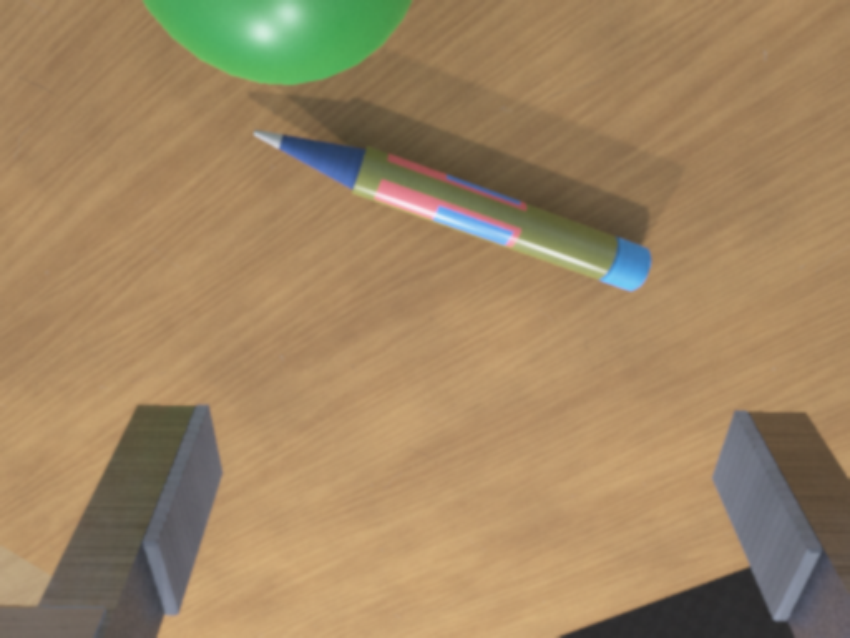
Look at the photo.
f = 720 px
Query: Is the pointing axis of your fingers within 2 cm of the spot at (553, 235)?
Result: no
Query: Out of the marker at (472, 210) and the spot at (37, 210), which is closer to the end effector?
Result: marker at (472, 210)
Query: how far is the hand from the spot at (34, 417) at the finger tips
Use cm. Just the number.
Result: 22
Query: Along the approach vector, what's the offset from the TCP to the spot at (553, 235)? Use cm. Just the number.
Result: 9
